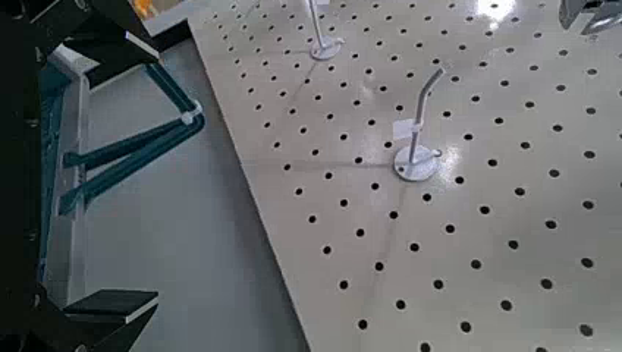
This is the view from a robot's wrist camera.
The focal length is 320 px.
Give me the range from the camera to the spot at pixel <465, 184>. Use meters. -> 0.242
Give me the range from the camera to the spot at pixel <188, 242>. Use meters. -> 0.312
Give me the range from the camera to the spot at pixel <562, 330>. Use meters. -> 0.186
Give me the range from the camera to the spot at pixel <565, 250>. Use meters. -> 0.205
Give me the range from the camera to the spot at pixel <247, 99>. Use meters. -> 0.346
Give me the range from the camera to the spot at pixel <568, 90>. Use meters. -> 0.257
